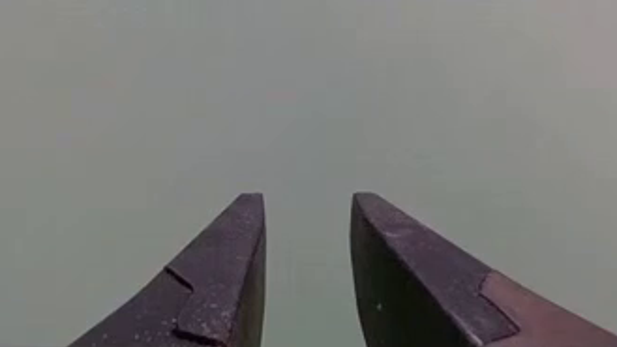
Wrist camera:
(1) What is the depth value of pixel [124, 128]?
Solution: 22.0cm
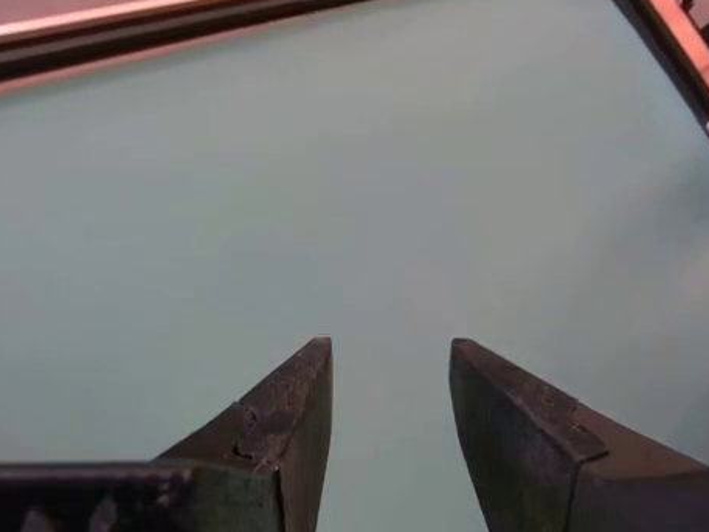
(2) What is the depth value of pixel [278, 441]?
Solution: 6.3cm
